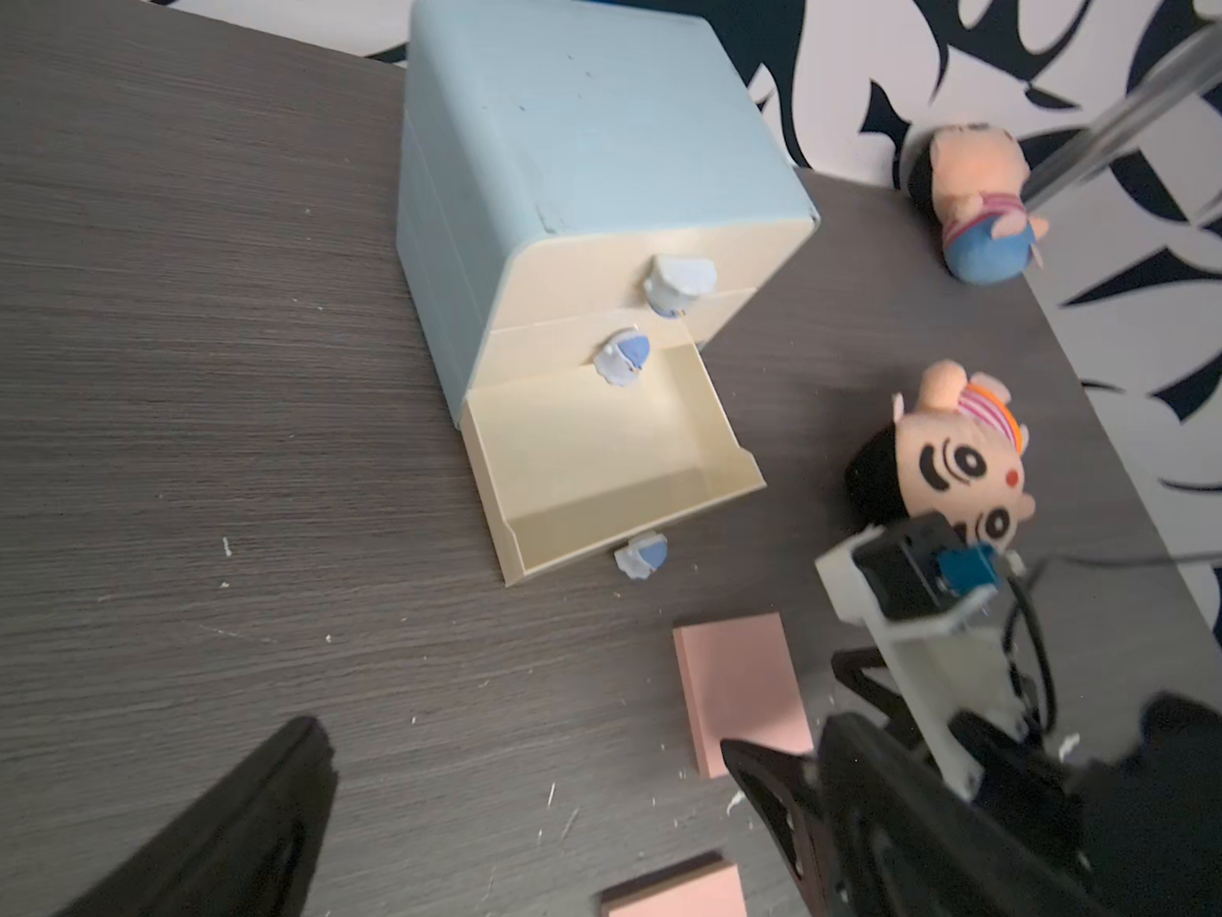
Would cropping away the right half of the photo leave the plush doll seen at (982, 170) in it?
No.
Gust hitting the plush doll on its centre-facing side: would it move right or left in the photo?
Right.
